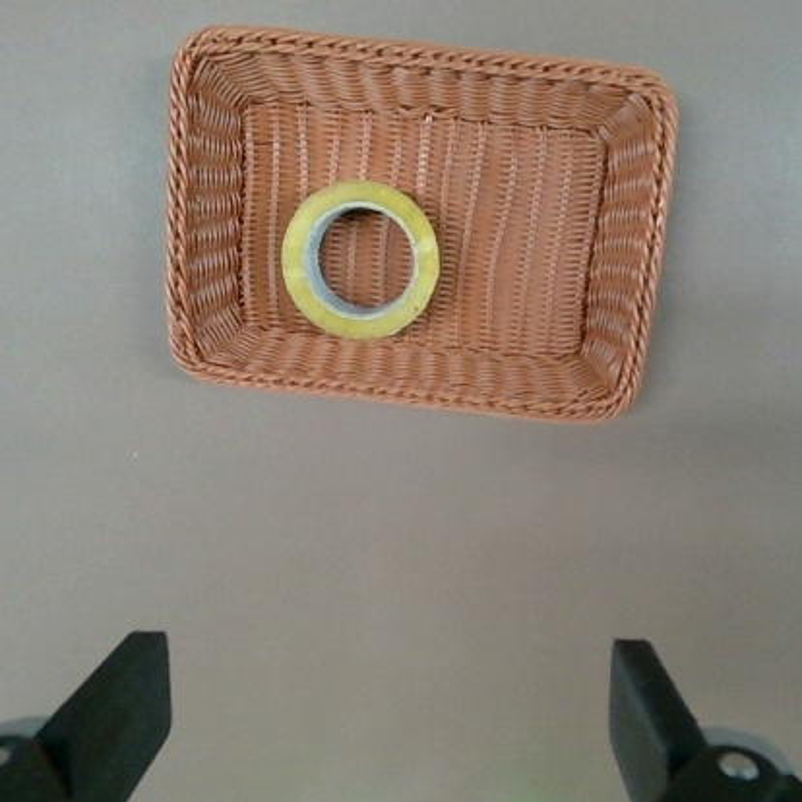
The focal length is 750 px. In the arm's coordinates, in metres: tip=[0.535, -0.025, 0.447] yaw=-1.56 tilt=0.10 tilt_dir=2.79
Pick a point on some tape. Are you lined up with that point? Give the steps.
Tape: pixel (349, 320)
Going straight down, the gripper lands at: (446, 376)
Gap right in the picture ≈ -0.070 m
Gap up in the picture ≈ 0.045 m
Picture right, in the arm's axes = (cos(yaw), sin(yaw)) = (cos(-1.56), sin(-1.56)) = (0.011, -1.000)
Picture up, in the arm's axes = (-sin(yaw), cos(yaw)) = (1.000, 0.011)
Move = gap right × picture right + gap up × picture up = -0.070 × (0.011, -1.000) + 0.045 × (1.000, 0.011) = (0.044, 0.070) m
New position = tip + move = (0.535, -0.025) + (0.044, 0.070) = (0.579, 0.045) m
Distance to move = √(0.044² + 0.070²) = 0.083 m
Lined up (within 0.02 m)? 0.083 ≥ 0.02, so no
